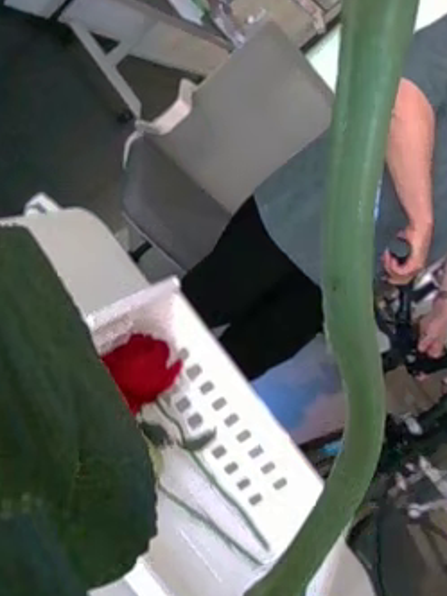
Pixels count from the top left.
**Tell me the distance between pixel (232, 435) and pixel (52, 117). Give it in m.**
2.36 m

**Tell me the distance between pixel (212, 487) and pixel (124, 79). Give it in m.**
3.22 m

**Tell me the distance between pixel (194, 6) and pixel (182, 144). Give it in m.**
0.83 m

**How much distance separates the camera from pixel (194, 6), in m?**
2.77 m

**How far does pixel (182, 144) lie from the point of view of this shot, in m?**
2.24 m

**Depth of pixel (52, 117) from the viewer, in m?**
2.93 m

